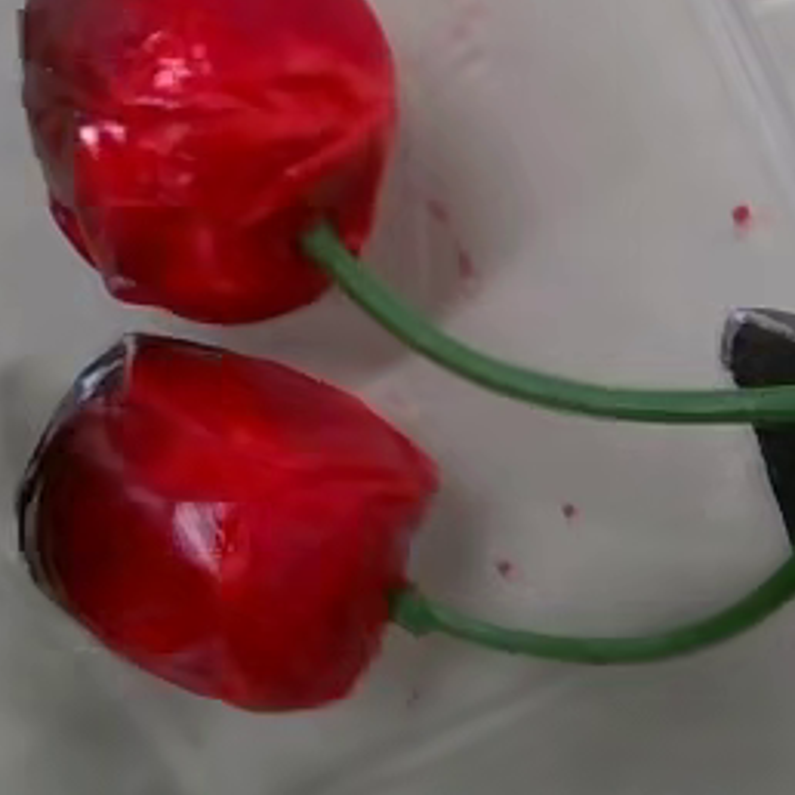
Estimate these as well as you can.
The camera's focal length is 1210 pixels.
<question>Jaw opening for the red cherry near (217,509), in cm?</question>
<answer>Best guess: 3.0 cm.</answer>
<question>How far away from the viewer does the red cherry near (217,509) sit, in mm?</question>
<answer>Close to 89 mm.</answer>
